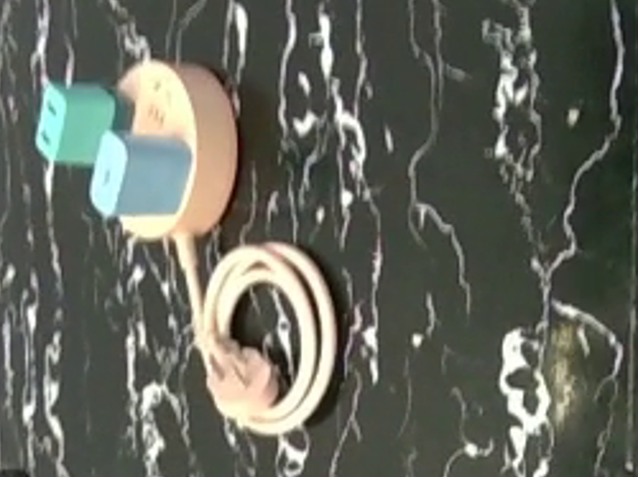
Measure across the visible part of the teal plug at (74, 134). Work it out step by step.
Physical size ≈ 4.6 cm
Edges: (69, 164), (85, 84)
Size in the image = √((85 − 69)² + (164 − 84)²) = 82 px
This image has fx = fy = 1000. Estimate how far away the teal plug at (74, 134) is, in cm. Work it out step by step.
Distance from the camera = focal length × physical size / size in the image = 1000 × 4.6 / 82 = 56.1 cm
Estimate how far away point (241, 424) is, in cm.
57.6
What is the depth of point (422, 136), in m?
0.456
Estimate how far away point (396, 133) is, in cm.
46.8
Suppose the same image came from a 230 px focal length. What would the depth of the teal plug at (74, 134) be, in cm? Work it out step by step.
Distance from the camera = focal length × physical size / size in the image = 230 × 4.6 / 82 = 12.9 cm
